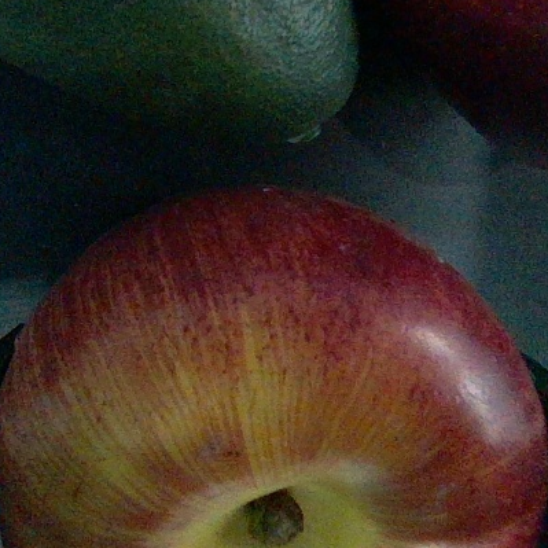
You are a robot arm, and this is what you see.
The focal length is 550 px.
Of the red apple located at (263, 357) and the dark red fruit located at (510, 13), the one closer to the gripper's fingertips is the red apple.
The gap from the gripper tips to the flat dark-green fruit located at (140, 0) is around sixty-three millimetres.
